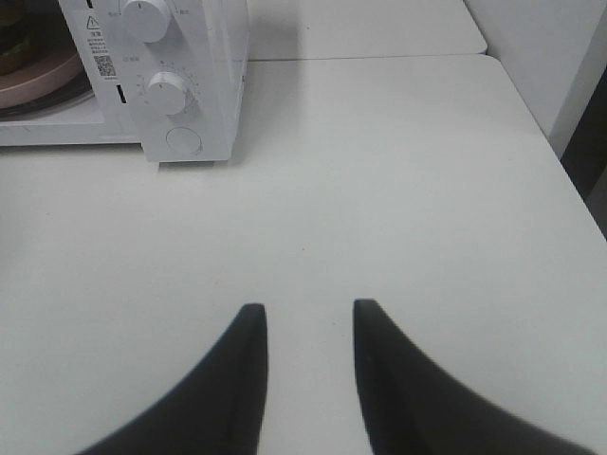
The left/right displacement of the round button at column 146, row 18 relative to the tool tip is twelve centimetres left.
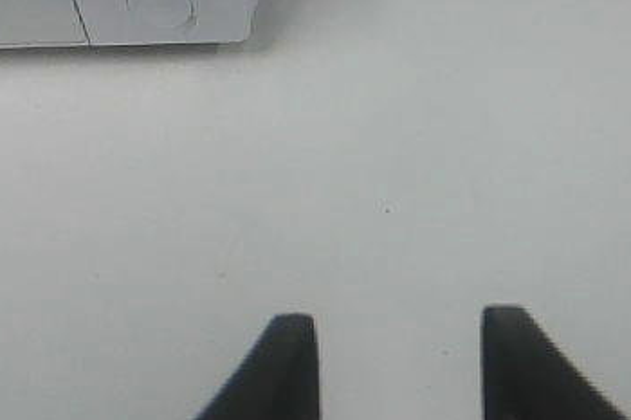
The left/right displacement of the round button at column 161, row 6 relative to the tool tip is twelve centimetres left.
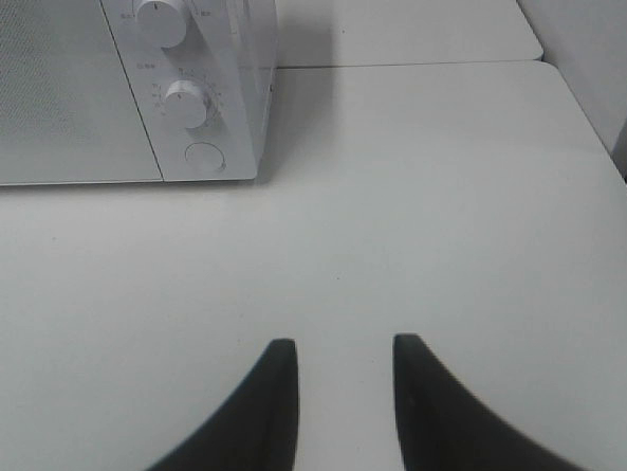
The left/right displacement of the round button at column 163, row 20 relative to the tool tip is twelve centimetres left.
